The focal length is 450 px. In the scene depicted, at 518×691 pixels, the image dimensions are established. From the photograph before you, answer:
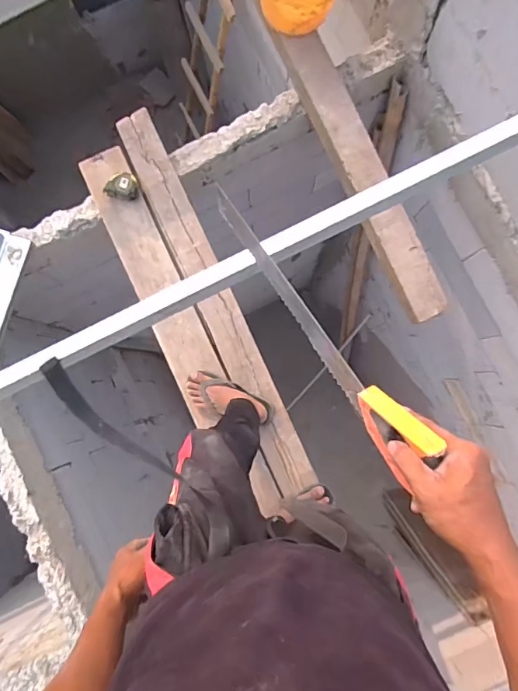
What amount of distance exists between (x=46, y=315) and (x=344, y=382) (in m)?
1.390

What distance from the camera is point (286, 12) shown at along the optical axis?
137.1 cm

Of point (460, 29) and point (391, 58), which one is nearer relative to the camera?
point (460, 29)

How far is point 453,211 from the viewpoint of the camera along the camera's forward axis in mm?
1751

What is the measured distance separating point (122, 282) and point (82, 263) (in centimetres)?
17.3

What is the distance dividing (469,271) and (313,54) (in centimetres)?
98.4

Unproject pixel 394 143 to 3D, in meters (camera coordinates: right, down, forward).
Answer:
(0.533, -0.802, 1.838)

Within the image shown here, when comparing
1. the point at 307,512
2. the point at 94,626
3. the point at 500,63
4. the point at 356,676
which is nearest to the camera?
the point at 356,676

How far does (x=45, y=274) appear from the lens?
5.126 ft

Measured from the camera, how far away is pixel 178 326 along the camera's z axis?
1.385m

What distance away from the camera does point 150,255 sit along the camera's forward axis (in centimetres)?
143.2

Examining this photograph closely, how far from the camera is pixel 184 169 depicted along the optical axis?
153.7cm

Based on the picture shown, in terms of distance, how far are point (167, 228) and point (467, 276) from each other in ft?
4.112

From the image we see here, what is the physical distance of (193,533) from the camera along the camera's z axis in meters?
0.540

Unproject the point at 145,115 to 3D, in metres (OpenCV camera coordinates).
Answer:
(-0.372, -0.747, 1.462)

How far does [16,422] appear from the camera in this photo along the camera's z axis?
142.3 cm

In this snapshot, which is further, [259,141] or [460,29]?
[259,141]

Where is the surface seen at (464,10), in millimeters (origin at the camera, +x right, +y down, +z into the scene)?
(541, -888, 1247)

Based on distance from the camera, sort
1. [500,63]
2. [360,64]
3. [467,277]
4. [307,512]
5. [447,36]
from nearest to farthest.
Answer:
1. [307,512]
2. [500,63]
3. [447,36]
4. [360,64]
5. [467,277]

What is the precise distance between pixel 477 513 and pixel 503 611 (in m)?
0.077

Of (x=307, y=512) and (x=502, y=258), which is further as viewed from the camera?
(x=502, y=258)

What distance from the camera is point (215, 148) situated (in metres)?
1.559

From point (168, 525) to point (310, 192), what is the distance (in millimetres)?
1550
